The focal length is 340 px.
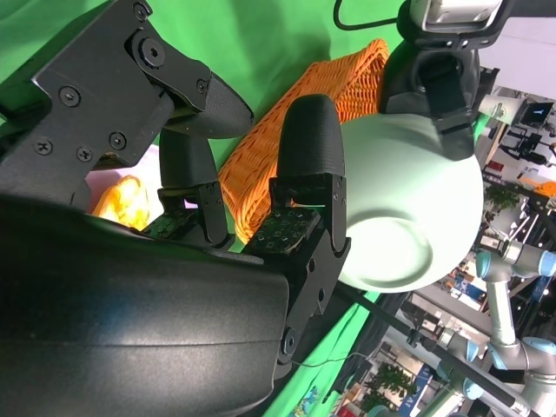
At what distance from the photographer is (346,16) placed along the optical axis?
1.579 feet

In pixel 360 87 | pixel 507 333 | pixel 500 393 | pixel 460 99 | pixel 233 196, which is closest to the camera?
pixel 460 99

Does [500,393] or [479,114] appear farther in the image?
[479,114]

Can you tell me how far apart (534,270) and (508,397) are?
47.0 cm

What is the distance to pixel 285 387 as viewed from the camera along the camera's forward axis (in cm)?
77.3

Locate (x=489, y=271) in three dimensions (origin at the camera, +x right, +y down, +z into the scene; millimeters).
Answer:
(826, 254, 1333)

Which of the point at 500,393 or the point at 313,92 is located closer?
the point at 313,92

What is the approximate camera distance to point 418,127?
30.8 centimetres

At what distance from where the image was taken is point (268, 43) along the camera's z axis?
37.9 cm

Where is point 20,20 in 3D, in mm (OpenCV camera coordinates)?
(-160, -114, 204)

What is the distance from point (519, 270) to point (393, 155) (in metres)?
1.089

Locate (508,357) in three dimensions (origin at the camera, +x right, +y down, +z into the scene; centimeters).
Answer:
(100.2, 66.4, 147.7)

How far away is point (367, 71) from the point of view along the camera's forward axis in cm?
45.6

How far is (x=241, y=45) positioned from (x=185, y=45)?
0.072 metres

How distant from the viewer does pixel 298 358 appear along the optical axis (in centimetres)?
83.0

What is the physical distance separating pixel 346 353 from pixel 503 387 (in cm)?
39.6

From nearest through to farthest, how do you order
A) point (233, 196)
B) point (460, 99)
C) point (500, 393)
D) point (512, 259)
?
point (460, 99), point (233, 196), point (500, 393), point (512, 259)

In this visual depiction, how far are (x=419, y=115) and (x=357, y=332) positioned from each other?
85.0cm

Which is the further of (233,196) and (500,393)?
(500,393)

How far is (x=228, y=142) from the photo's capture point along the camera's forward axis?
0.381 m

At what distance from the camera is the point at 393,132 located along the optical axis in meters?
0.309

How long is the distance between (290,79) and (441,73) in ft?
0.684

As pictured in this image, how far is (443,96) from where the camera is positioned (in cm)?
27.2
